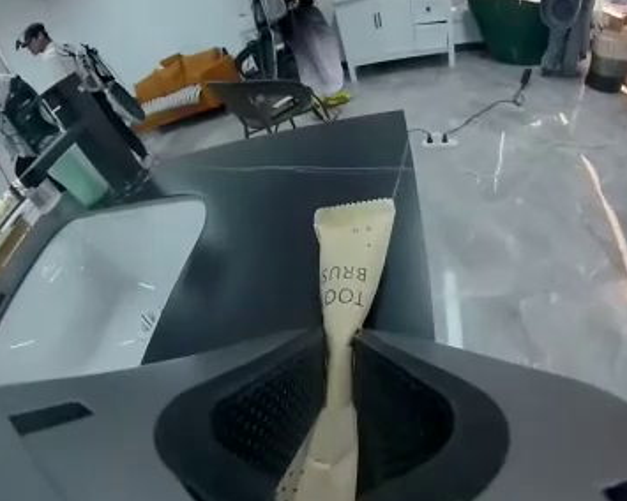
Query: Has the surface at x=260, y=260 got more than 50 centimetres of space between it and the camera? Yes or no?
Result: No.
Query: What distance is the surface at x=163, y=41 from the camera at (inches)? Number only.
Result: 94.6
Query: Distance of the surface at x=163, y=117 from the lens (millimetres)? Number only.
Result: 2741
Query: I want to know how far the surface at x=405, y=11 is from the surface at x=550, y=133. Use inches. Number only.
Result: 59.2
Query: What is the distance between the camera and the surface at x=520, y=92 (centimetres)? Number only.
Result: 132.1
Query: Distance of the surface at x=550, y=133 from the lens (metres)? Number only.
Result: 1.058
